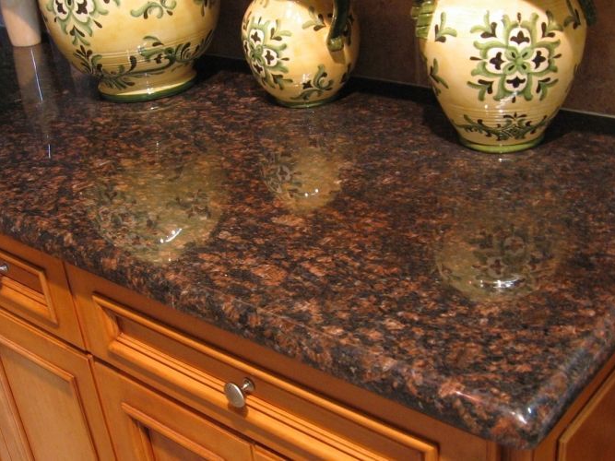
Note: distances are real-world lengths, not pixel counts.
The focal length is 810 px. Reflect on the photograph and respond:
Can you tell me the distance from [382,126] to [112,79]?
446 millimetres

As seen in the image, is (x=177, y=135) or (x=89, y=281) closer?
(x=89, y=281)

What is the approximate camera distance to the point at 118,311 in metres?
0.91

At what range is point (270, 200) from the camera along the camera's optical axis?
0.91 meters

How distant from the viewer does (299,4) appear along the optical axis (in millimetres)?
1070

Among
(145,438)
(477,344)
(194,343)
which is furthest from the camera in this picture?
(145,438)

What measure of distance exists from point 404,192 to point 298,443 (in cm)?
30

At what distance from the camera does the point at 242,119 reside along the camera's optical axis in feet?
3.84

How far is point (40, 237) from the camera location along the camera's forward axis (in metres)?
0.89

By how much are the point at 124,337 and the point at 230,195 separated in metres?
0.21

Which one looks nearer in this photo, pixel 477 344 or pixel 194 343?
pixel 477 344

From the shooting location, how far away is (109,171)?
40.8 inches

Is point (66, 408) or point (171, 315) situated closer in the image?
point (171, 315)

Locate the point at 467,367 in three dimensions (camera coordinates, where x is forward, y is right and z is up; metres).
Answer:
(0.61, 0.12, -0.10)

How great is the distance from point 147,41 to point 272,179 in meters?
0.37

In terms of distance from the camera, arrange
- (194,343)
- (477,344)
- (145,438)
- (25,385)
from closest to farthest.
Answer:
(477,344) < (194,343) < (145,438) < (25,385)

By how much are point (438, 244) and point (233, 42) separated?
2.54 ft

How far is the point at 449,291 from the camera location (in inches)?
27.9

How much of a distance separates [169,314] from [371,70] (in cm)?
58

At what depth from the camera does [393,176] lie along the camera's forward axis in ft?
3.08

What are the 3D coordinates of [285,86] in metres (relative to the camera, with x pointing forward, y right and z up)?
(1.13, -0.03, 0.20)

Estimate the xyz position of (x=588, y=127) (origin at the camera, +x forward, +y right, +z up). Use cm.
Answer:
(102, 35, 13)

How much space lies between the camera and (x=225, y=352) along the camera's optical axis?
81cm
